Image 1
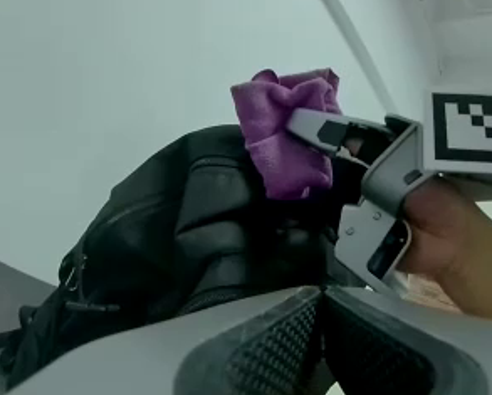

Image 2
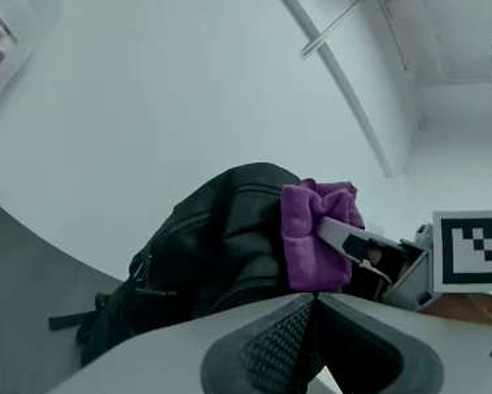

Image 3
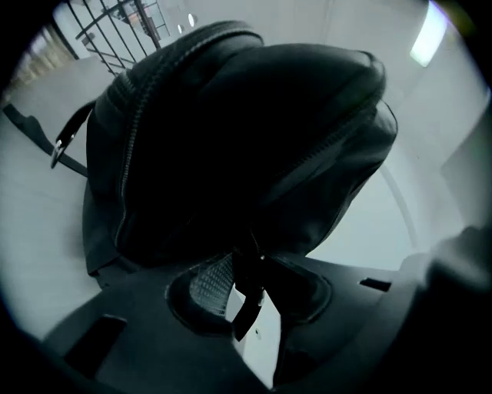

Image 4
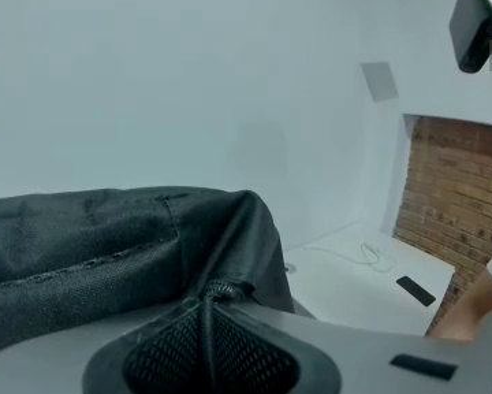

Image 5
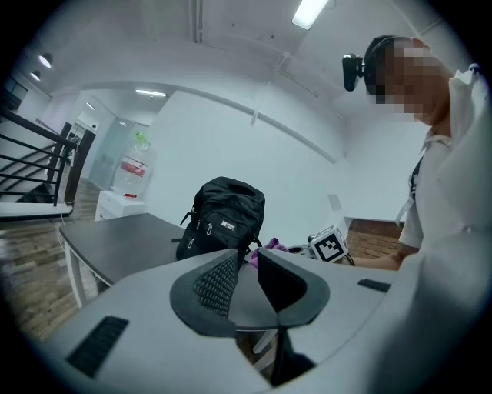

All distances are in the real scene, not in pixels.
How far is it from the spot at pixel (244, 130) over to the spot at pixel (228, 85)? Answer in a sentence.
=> They're about 698 mm apart.
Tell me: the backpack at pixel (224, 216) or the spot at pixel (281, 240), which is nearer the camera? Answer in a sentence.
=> The nearer one is the backpack at pixel (224, 216).
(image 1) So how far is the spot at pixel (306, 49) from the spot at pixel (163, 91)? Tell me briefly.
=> Somewhere around 602 mm.
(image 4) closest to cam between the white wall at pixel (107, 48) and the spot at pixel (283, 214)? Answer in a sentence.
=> The white wall at pixel (107, 48) sits closer.
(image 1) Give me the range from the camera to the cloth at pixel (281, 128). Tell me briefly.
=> Roughly 232 mm from the viewpoint.
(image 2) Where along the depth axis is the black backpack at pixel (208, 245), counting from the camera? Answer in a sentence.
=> The black backpack at pixel (208, 245) sits about 246 mm away.
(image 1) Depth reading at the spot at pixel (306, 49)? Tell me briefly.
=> About 909 mm from the camera.
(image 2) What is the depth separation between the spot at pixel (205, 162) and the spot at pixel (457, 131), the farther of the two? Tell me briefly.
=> Close to 401 mm.
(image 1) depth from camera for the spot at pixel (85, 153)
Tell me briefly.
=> About 625 mm.
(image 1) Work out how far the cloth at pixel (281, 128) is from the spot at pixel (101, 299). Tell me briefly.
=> Estimated: 238 mm.
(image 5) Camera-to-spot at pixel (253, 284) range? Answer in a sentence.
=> It's 528 mm away.
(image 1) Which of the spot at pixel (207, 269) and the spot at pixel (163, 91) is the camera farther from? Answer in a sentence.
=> The spot at pixel (163, 91), it's more distant.
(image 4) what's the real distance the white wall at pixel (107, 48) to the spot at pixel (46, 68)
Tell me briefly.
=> 150 mm or so.
